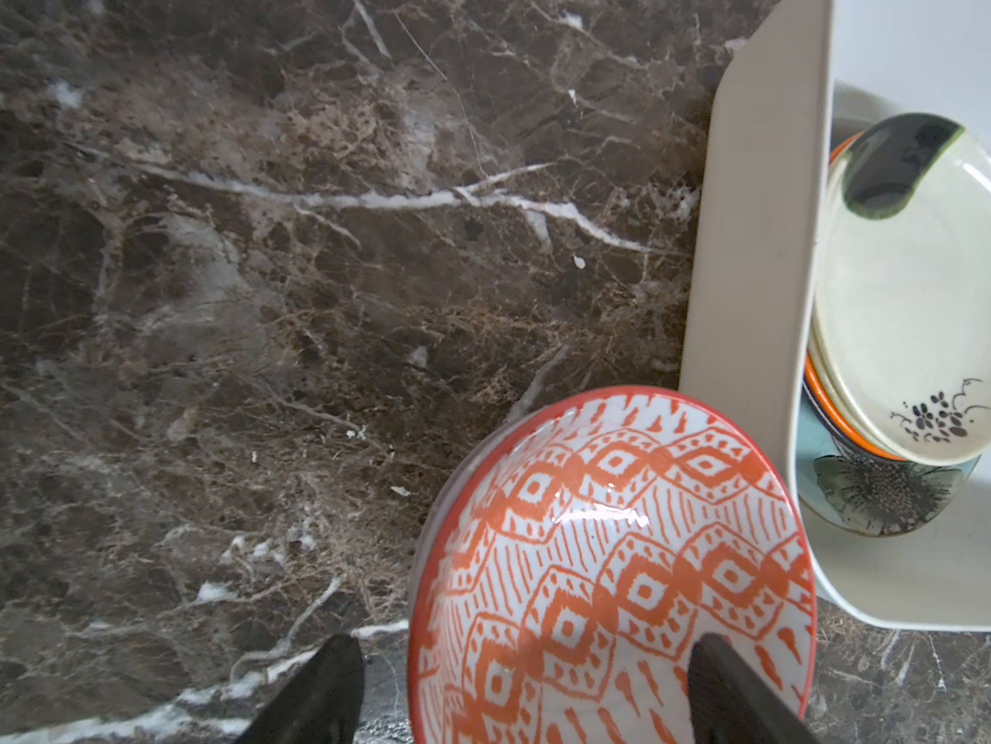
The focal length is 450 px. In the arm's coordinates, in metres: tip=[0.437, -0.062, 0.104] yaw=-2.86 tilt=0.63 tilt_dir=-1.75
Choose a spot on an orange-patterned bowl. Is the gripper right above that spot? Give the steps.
Orange-patterned bowl: pixel (613, 539)
Where the gripper would land: (473, 595)
Gap right in the picture ≈ 0.054 m
Gap up in the picture ≈ 0.009 m
Picture right, in the arm's axes = (cos(yaw), sin(yaw)) = (cos(-2.86), sin(-2.86)) = (-0.961, -0.278)
Picture up, in the arm's axes = (-sin(yaw), cos(yaw)) = (0.278, -0.961)
Move = gap right · picture right + gap up · picture up = 0.054 · (-0.961, -0.278) + 0.009 · (0.278, -0.961) = (-0.049, -0.024) m
Goal = tip + move = (0.437, -0.062) + (-0.049, -0.024) = (0.388, -0.086) m
Distance to move = √((-0.049)² + (-0.024)²) = 0.055 m
Lined up (within 0.02 m)? 0.055 ≥ 0.02, so no
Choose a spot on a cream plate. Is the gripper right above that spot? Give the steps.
Cream plate: pixel (927, 304)
Where the gripper would land: (473, 595)
Gap right in the picture ≈ 0.234 m
Gap up in the picture ≈ 0.107 m
Picture right, in the arm's axes = (cos(yaw), sin(yaw)) = (cos(-2.86), sin(-2.86)) = (-0.961, -0.278)
Picture up, in the arm's axes = (-sin(yaw), cos(yaw)) = (0.278, -0.961)
Move = gap right · picture right + gap up · picture up = 0.234 · (-0.961, -0.278) + 0.107 · (0.278, -0.961) = (-0.195, -0.168) m
Goal = tip + move = (0.437, -0.062) + (-0.195, -0.168) = (0.242, -0.230) m
Distance to move = √((-0.195)² + (-0.168)²) = 0.257 m
Lined up (within 0.02 m)? 0.257 ≥ 0.02, so no
